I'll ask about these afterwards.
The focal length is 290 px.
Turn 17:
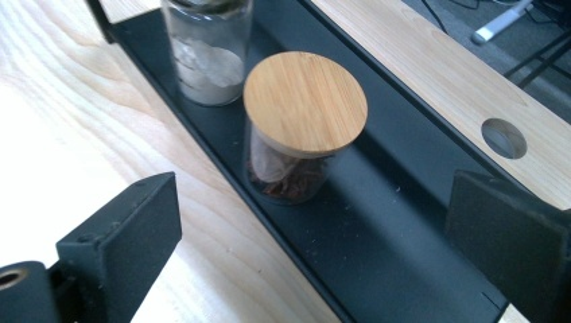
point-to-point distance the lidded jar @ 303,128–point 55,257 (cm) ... 18.5
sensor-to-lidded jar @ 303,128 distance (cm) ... 14.8
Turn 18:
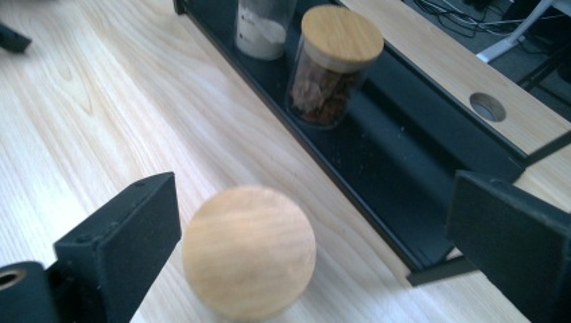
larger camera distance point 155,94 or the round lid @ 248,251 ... point 155,94
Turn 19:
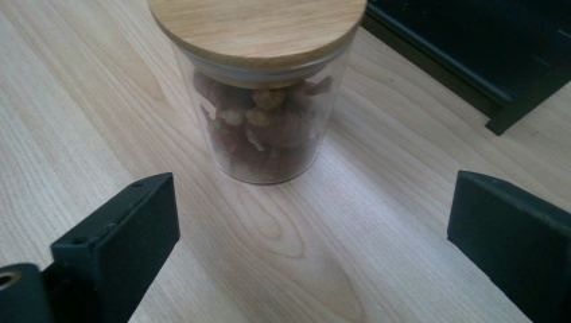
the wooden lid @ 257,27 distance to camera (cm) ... 8.1
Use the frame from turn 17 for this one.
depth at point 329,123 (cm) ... 15.2
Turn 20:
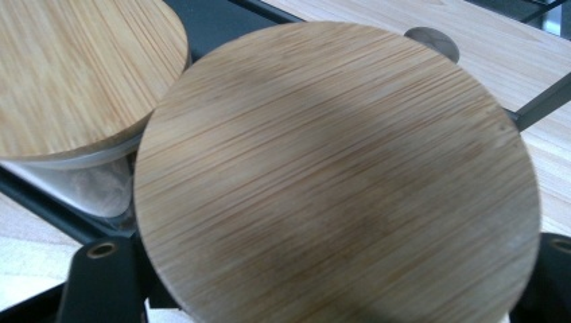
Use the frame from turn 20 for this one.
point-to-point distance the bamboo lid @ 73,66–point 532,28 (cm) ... 36.7
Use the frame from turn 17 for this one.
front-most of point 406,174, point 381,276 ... point 381,276
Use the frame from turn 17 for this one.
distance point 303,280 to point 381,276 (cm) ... 5.5
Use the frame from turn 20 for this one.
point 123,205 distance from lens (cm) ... 11.8
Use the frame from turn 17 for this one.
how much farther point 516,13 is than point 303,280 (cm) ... 126.7
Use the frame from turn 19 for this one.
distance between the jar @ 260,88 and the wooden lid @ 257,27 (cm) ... 1.7
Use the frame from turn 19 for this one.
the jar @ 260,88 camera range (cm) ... 9.0
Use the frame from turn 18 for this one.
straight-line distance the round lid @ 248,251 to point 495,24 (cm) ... 224.8
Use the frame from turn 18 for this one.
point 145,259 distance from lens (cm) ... 7.1
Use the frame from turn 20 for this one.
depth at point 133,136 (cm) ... 7.5
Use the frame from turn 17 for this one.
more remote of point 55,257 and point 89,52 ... point 89,52
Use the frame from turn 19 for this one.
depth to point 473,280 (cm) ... 13.4
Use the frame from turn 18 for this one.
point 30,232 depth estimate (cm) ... 20.8
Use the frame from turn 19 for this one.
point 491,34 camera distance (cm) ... 19.3
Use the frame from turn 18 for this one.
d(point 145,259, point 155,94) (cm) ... 25.5
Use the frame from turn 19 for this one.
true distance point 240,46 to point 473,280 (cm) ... 14.2
